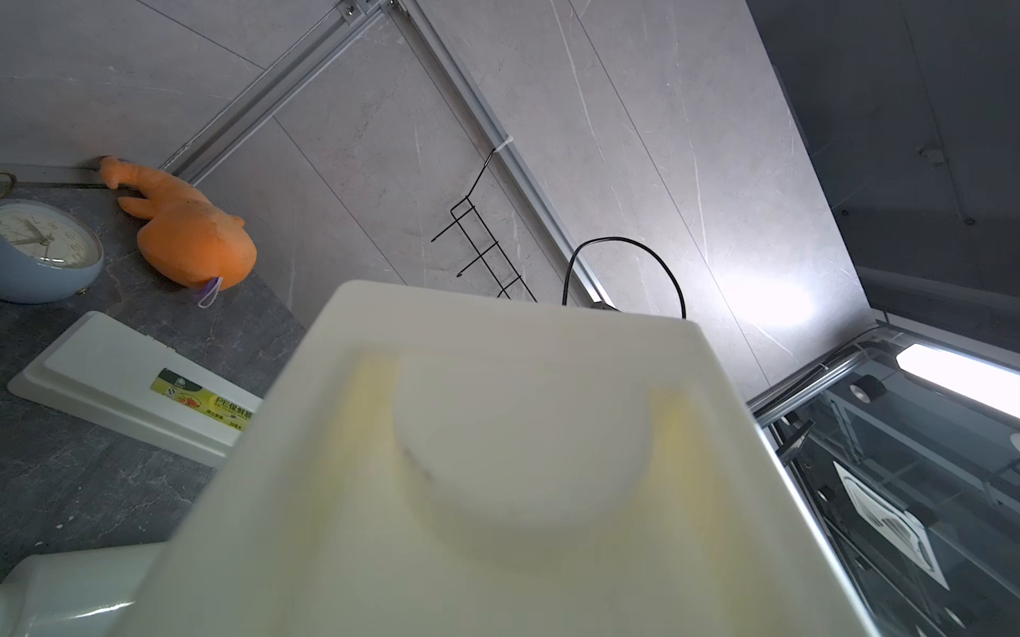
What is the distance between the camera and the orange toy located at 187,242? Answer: around 44.5 cm
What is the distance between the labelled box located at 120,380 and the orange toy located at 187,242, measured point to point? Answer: around 17.8 cm
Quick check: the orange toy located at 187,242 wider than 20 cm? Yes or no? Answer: no
